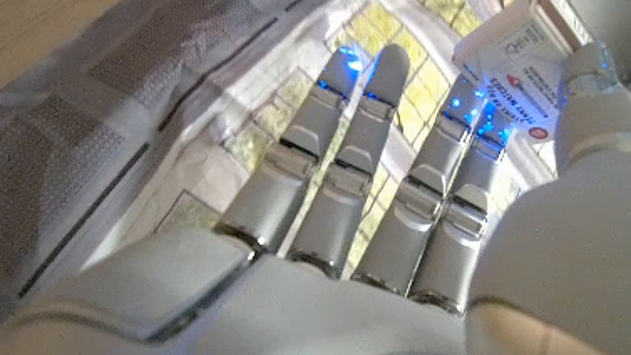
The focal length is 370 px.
distance from camera to the point at [156, 15] (millimeters):
567
depth to the point at [79, 215] (millimeters):
474
the point at [77, 104] range from camera (millimeters):
512
estimated depth of the point at [64, 66] (millimeters):
534
distance from camera to the point at [87, 118] (millimeters):
500
